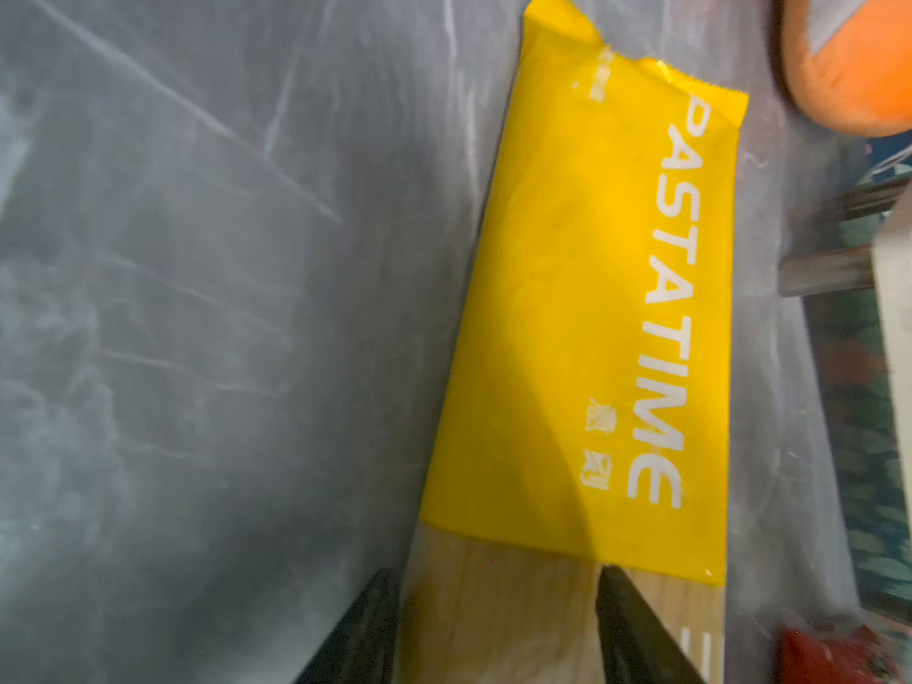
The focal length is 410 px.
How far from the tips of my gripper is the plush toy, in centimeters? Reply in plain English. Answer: 30.2 centimeters away.
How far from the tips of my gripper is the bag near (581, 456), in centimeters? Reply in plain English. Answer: 3.6 centimeters away.
